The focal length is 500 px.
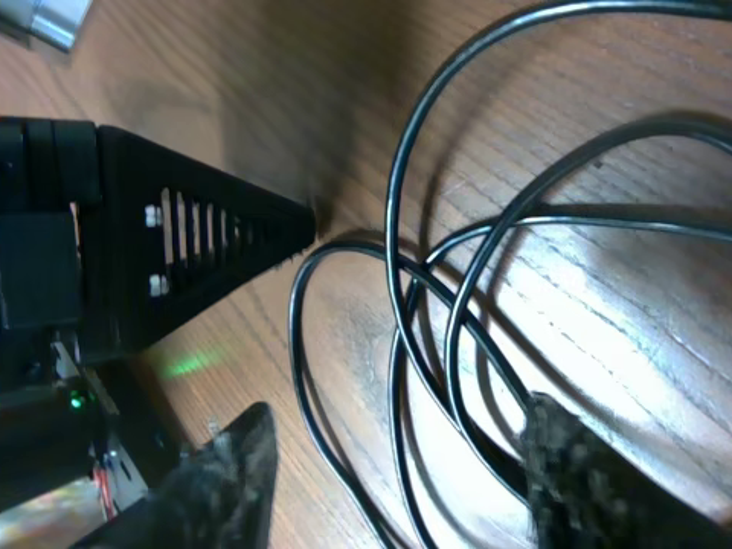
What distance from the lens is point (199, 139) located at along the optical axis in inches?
9.77

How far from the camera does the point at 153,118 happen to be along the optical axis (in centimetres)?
27.5

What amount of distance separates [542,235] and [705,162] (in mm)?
43

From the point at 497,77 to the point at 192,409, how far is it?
249mm

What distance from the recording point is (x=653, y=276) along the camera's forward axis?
0.121m

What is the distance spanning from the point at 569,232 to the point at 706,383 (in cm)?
5.0

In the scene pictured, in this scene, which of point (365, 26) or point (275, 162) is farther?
point (275, 162)

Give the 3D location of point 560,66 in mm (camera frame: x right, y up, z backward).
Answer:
(52, 56, -129)

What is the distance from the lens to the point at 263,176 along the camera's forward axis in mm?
219

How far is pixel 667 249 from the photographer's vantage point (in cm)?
11.8

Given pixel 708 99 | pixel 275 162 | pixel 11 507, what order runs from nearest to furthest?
pixel 708 99 → pixel 275 162 → pixel 11 507

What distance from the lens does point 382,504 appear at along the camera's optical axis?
199 millimetres

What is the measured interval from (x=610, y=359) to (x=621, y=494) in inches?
3.04

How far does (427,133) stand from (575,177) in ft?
0.166

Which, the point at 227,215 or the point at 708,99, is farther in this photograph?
the point at 227,215

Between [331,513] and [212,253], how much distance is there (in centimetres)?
13.0

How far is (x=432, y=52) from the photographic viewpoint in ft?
0.506

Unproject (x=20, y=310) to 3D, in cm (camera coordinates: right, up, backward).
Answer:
(-8.6, -0.9, -12.6)

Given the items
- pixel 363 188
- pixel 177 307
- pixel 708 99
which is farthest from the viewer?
pixel 363 188

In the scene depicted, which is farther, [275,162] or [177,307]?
[275,162]

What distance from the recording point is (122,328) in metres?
0.146

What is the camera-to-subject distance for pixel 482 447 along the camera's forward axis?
0.525ft

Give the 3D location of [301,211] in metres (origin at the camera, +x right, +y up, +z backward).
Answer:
(-0.024, 0.024, -0.188)
